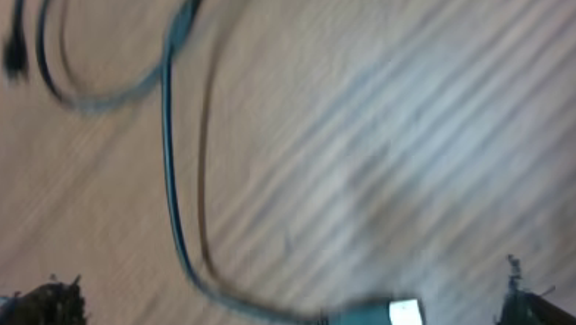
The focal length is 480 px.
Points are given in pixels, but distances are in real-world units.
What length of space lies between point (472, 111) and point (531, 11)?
45 mm

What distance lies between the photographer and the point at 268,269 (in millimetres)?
235

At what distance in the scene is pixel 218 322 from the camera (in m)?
0.247

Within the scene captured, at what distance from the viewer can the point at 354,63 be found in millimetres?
213

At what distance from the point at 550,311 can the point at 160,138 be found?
8.47 inches

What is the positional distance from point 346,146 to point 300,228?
1.76 inches

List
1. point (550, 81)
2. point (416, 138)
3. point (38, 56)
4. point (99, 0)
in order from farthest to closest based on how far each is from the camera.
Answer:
point (38, 56), point (99, 0), point (416, 138), point (550, 81)

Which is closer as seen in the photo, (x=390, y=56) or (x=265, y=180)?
(x=390, y=56)

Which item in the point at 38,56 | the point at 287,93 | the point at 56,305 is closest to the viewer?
the point at 56,305

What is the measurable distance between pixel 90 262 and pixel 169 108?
0.347 ft

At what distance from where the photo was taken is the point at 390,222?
208 millimetres

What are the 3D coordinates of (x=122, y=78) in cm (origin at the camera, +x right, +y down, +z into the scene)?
(-9.4, -4.8, 27.0)

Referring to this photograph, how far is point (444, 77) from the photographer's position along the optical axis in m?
0.197

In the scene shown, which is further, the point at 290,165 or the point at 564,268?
the point at 290,165

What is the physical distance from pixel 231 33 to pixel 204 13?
0.020m

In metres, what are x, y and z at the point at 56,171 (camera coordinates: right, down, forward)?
(-0.142, 0.005, 0.294)

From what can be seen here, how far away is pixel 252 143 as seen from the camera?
9.30 inches

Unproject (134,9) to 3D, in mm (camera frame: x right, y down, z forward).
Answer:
(-87, -87, 266)

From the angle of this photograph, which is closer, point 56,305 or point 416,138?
point 56,305

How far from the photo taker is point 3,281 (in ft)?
1.042

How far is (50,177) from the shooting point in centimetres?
29.7

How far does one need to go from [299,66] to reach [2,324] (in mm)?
173

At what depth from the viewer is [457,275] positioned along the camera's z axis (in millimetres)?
198
